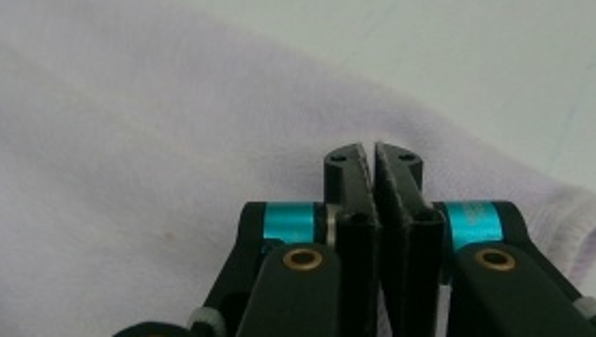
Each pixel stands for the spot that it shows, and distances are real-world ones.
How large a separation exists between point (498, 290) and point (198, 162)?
3.87 inches

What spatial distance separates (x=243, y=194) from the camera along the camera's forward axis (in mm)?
123

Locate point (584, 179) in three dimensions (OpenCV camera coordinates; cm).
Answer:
(8.2, 0.3, 12.9)

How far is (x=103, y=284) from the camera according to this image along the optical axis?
12.2 centimetres

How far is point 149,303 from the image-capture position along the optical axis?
0.12m

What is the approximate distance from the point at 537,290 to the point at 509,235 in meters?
0.02

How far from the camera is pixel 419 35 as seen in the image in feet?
0.54

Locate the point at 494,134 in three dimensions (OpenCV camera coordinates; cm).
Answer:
(6.0, -1.0, 13.9)

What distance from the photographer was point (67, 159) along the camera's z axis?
0.472 ft

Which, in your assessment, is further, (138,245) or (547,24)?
(547,24)

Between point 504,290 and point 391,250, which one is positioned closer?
point 504,290

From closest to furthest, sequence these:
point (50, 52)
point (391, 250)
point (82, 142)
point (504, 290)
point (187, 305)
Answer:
point (504, 290), point (391, 250), point (187, 305), point (82, 142), point (50, 52)

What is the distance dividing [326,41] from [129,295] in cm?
10.3

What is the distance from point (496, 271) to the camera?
0.07 meters

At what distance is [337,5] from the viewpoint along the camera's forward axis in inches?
6.88

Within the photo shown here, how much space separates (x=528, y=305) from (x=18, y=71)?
0.17 meters

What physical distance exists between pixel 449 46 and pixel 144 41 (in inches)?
4.26

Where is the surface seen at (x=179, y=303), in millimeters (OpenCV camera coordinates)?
(-29, 33, 116)

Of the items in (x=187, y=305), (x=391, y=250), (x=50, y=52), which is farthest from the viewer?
(x=50, y=52)

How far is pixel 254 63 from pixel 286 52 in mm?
12

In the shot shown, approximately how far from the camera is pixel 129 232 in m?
0.13

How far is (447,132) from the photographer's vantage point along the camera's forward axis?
12.8cm
